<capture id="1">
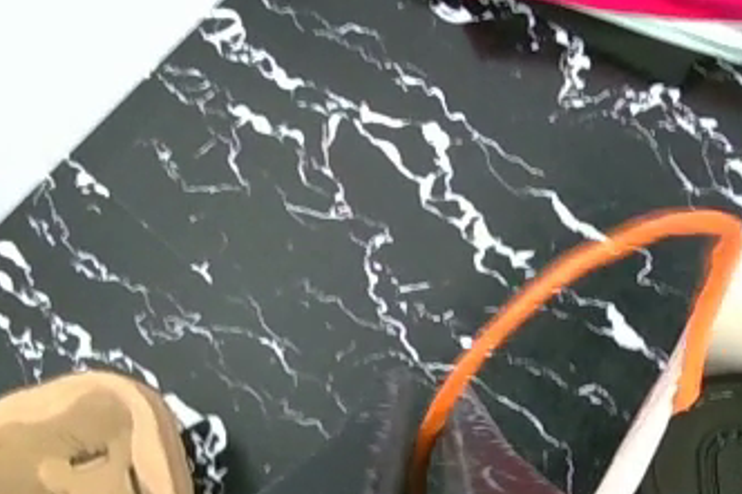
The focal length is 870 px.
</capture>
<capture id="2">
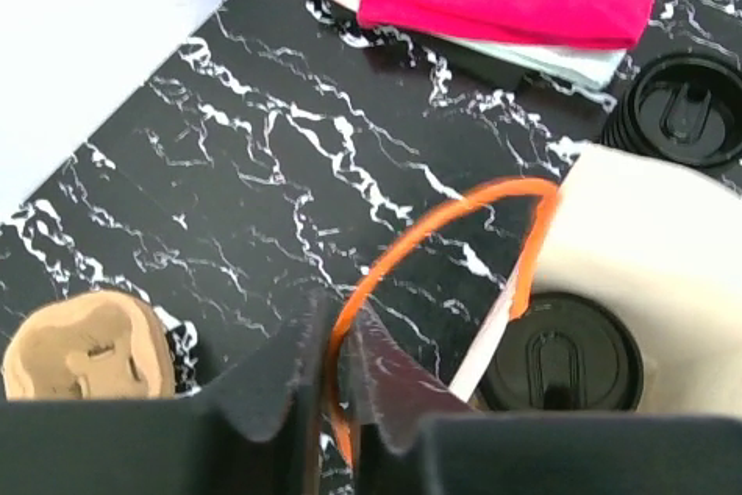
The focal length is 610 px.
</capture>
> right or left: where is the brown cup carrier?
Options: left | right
left
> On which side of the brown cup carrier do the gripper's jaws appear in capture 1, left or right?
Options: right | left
right
